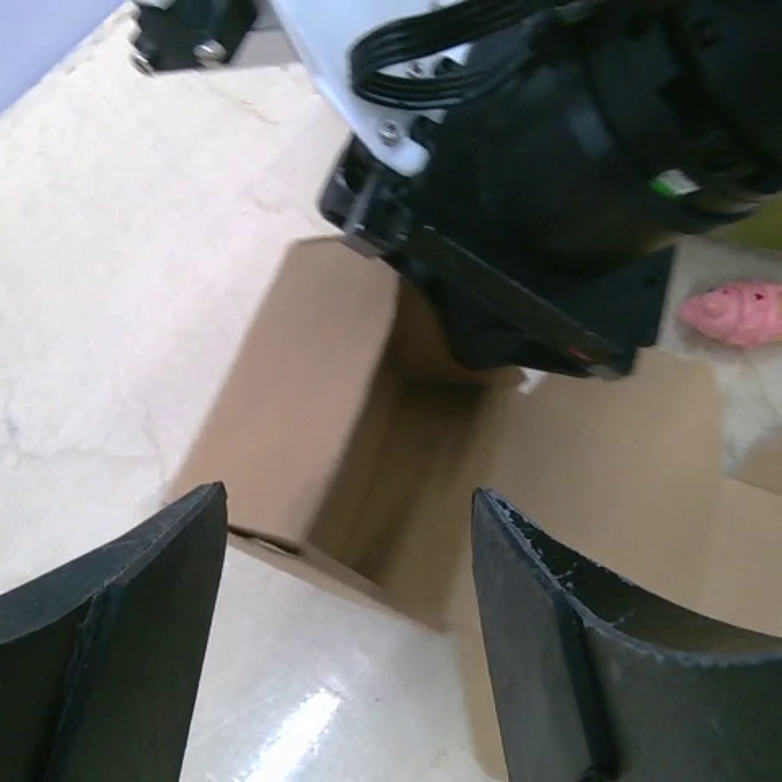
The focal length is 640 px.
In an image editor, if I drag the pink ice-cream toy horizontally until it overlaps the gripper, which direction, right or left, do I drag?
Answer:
left
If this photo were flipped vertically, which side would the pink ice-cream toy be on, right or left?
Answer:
right
